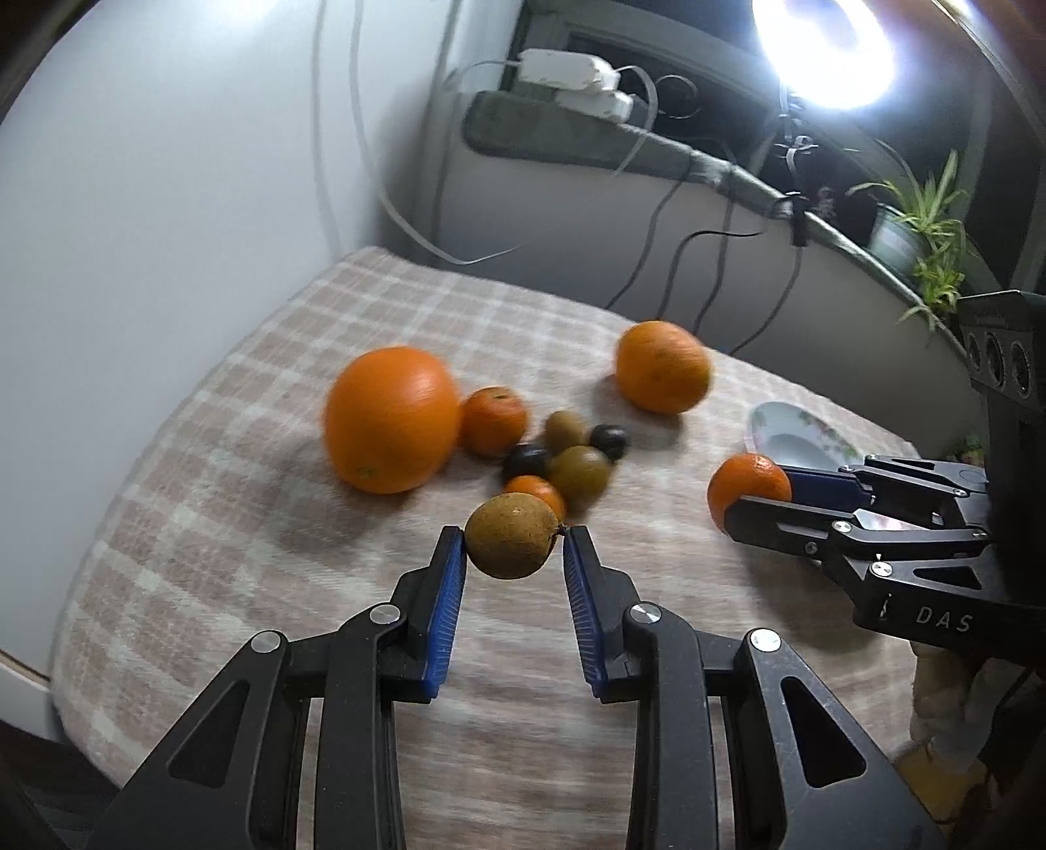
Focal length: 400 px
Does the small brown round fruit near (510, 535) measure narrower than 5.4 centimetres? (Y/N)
Y.
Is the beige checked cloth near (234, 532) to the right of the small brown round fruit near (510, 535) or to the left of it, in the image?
Left.
